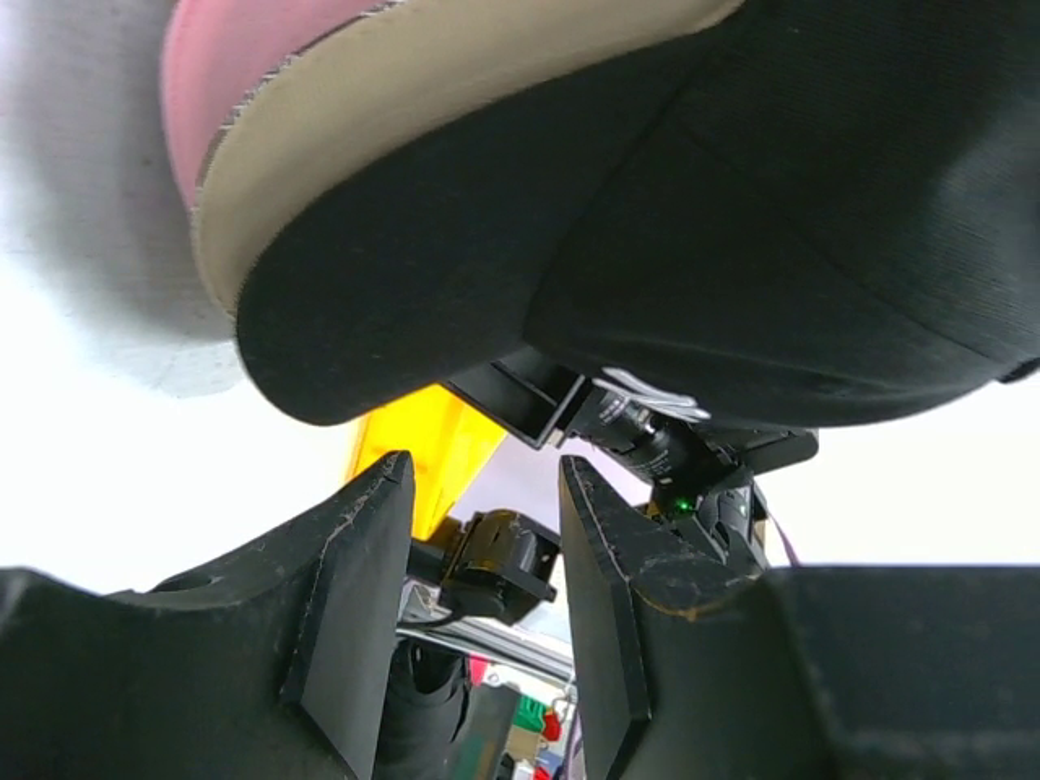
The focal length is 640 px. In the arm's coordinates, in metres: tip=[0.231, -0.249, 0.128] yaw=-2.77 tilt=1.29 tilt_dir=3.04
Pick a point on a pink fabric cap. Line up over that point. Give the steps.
Pink fabric cap: at (225, 44)
Going straight down, the gripper lands at: (63, 328)
Offset right in the picture: about 0.059 m
Offset up in the picture: about 0.042 m
Picture right, in the arm's axes = (cos(yaw), sin(yaw)) = (cos(-2.77), sin(-2.77)) = (-0.932, -0.363)
Picture up, in the arm's axes = (-sin(yaw), cos(yaw)) = (0.363, -0.932)
Move = offset right * picture right + offset up * picture up = 0.059 * (-0.932, -0.363) + 0.042 * (0.363, -0.932) = (-0.040, -0.061) m
New position = tip + move = (0.231, -0.249) + (-0.040, -0.061) = (0.191, -0.310) m
Distance to move = sqrt((-0.040)^2 + (-0.061)^2) = 0.073 m
Lined up to begin with (within 0.02 m)? 0.073 >= 0.02, so no
